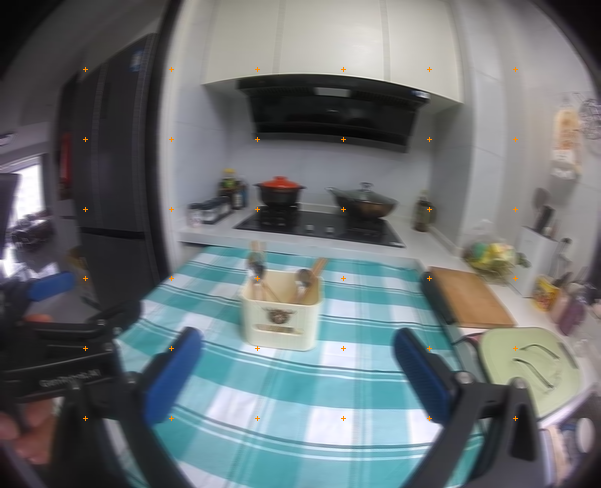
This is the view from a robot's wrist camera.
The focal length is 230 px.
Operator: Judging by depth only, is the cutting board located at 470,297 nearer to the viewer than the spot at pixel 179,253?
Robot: Yep
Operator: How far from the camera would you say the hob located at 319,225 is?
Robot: 1073mm
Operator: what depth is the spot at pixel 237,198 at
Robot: 1288mm
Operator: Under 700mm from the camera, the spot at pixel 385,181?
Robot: Nope
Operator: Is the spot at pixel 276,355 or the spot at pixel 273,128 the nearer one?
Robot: The spot at pixel 276,355
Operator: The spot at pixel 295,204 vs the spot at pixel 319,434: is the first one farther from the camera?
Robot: Yep
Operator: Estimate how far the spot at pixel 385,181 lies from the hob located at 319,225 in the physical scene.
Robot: 529mm
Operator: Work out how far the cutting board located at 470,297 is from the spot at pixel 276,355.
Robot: 546mm
